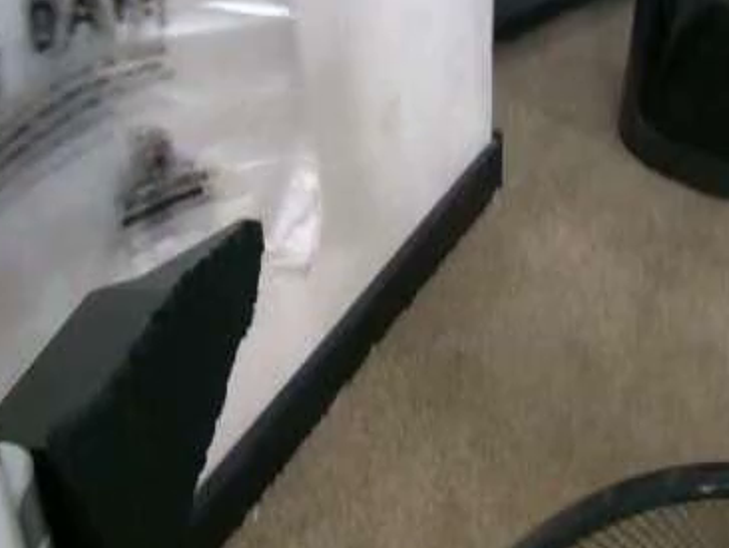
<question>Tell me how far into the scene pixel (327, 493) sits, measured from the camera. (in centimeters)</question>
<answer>The depth is 52.2 centimeters.</answer>
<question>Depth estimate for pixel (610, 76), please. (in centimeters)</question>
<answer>The camera is 84.9 centimeters from pixel (610, 76).</answer>
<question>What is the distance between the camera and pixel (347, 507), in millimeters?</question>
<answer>About 514 millimeters.</answer>
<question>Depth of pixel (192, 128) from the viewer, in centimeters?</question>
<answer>It's about 31.6 centimeters away.</answer>
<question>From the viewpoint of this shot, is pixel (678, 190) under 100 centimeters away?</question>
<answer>Yes</answer>
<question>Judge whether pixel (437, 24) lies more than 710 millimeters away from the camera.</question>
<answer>No</answer>
